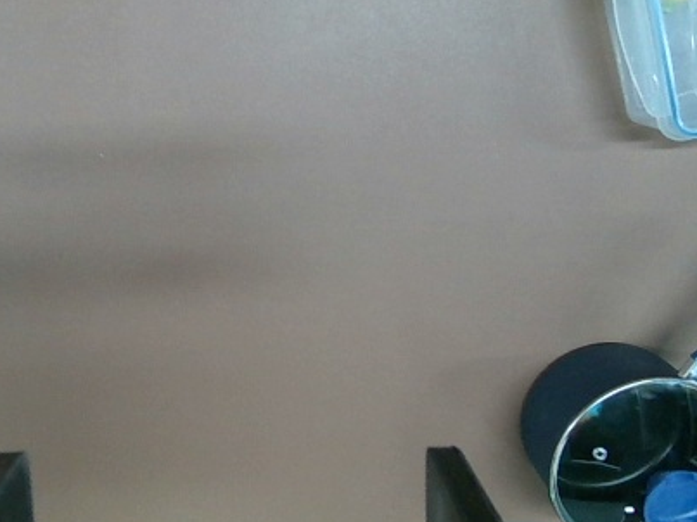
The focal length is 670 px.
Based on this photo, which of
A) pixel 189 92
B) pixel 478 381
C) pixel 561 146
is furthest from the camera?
pixel 478 381

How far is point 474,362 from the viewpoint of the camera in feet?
2.14

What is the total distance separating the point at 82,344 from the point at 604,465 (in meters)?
0.47

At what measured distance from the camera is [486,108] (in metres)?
0.58

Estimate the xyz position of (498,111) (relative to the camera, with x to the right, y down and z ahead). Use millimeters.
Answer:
(128, -129, 584)

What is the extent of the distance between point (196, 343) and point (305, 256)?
131 millimetres

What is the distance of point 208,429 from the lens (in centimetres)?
64.6

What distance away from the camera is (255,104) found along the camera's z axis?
1.835 ft

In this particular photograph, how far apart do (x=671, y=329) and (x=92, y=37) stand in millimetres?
585

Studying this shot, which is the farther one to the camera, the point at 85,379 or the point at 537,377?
the point at 537,377

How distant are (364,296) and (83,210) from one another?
0.866 ft

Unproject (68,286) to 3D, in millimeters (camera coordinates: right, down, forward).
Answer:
(-256, 23, 590)

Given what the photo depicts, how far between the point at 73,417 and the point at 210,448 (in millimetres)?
135

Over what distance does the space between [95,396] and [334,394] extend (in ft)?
0.75

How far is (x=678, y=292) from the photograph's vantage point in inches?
25.62

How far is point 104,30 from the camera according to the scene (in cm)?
52.8

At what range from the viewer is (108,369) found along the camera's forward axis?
61.8 cm

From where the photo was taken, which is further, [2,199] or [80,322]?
[80,322]

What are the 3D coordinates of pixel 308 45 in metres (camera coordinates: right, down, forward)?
(-0.033, -0.181, 0.550)

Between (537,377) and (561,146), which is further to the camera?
(537,377)

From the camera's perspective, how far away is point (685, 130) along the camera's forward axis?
545 mm

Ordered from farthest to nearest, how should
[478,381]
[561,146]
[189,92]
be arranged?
[478,381] → [561,146] → [189,92]

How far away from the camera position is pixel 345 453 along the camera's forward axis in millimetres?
668
